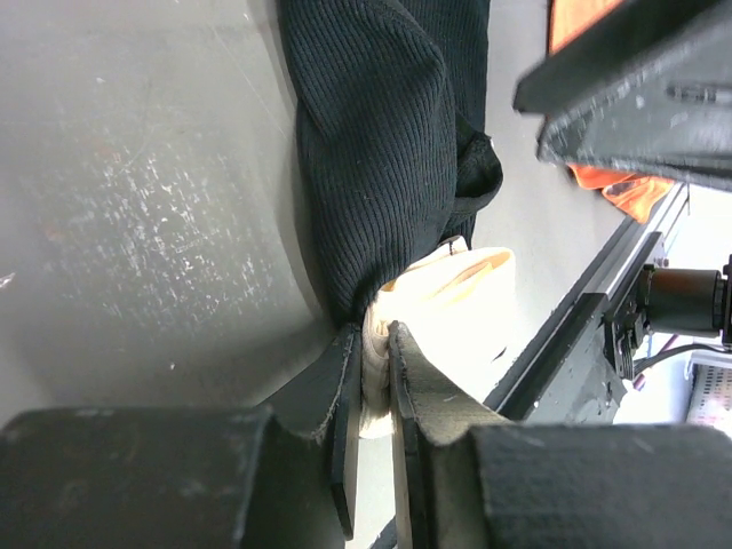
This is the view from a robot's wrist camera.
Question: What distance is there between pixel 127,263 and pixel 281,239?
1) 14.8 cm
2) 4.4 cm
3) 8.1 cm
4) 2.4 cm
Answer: 2

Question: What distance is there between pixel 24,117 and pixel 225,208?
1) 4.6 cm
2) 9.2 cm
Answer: 1

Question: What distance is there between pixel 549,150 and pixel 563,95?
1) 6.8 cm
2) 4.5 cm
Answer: 2

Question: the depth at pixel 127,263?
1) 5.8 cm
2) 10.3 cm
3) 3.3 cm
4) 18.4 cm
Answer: 2

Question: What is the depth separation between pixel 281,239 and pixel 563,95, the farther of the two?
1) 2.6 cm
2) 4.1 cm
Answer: 1

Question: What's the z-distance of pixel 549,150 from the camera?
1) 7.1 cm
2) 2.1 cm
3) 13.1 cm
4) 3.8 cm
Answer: 3

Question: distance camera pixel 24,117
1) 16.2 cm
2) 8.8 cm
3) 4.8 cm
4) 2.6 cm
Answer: 2

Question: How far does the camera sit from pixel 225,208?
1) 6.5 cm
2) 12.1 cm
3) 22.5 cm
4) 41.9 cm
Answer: 2

